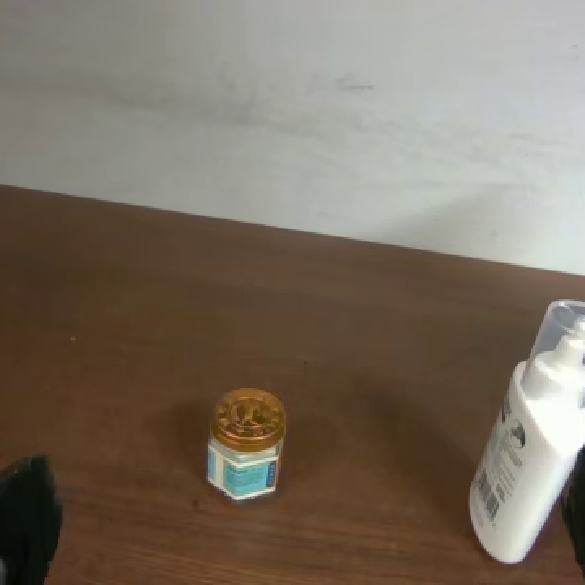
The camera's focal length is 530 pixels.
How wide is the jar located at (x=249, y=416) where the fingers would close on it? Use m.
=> 0.037
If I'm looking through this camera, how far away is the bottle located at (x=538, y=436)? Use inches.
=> 9.1
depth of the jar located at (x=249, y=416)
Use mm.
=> 278
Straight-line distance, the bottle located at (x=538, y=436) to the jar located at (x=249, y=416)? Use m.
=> 0.141
